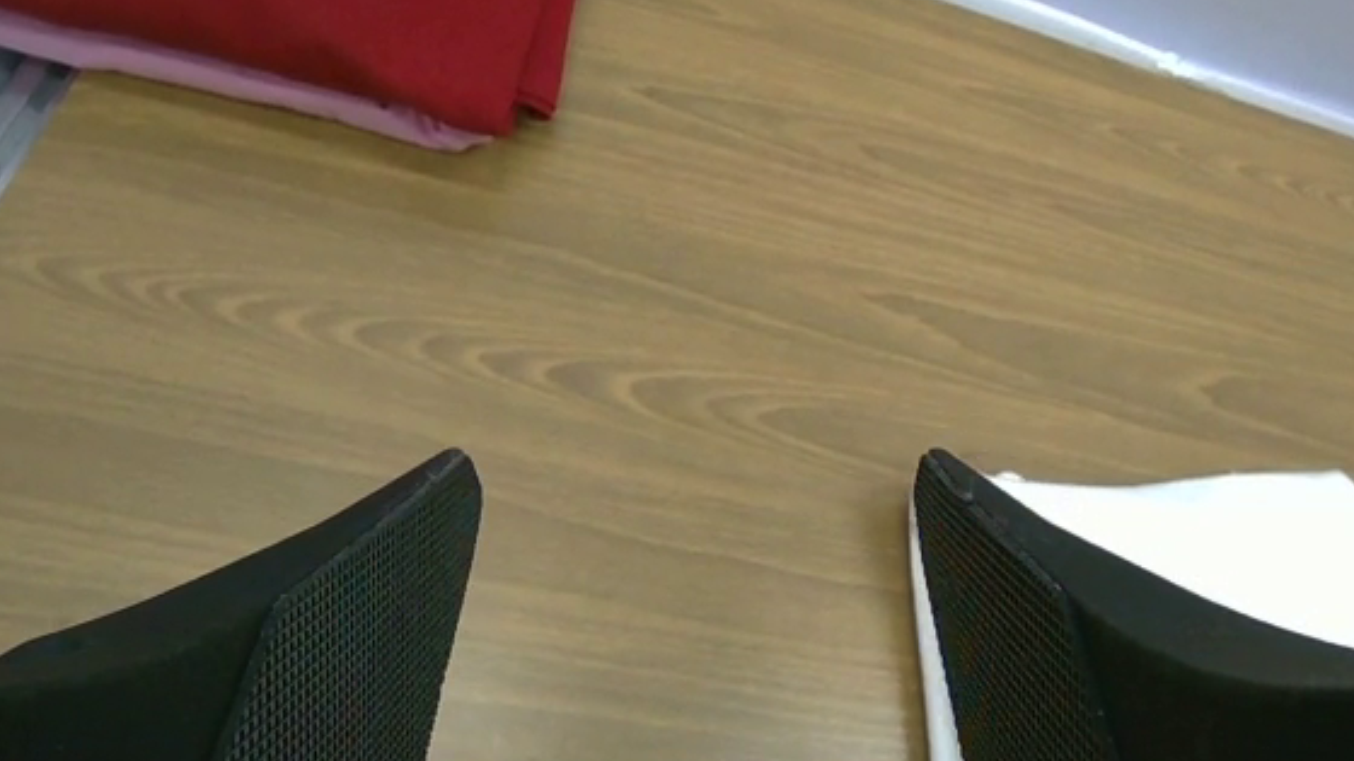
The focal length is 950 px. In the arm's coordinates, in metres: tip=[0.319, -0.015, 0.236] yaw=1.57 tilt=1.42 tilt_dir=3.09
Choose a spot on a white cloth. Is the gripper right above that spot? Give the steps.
White cloth: pixel (1282, 547)
Spot straight below the gripper: (542, 715)
Gap right in the picture ≈ 0.321 m
Gap up in the picture ≈ 0.081 m
Picture right, in the arm's axes = (cos(yaw), sin(yaw)) = (cos(1.57), sin(1.57)) = (0.001, 1.000)
Picture up, in the arm's axes = (-sin(yaw), cos(yaw)) = (-1.000, 0.001)
Move = gap right × picture right + gap up × picture up = 0.321 × (0.001, 1.000) + 0.081 × (-1.000, 0.001) = (-0.081, 0.321) m
Goal = tip + move = (0.319, -0.015) + (-0.081, 0.321) = (0.238, 0.306) m
Length of the move = √((-0.081)² + 0.321²) = 0.331 m
Lined up (within 0.02 m)? 0.331 ≥ 0.02, so no
